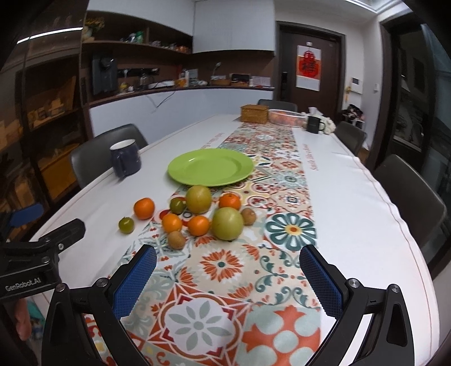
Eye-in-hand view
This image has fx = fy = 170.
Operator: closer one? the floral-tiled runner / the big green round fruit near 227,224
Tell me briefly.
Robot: The floral-tiled runner, by the look of it.
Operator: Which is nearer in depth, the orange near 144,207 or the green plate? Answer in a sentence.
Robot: The orange sits closer.
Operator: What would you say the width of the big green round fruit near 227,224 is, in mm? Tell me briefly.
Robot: roughly 47 millimeters
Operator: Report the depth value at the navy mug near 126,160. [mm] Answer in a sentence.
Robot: The camera is 409 millimeters from the navy mug near 126,160.
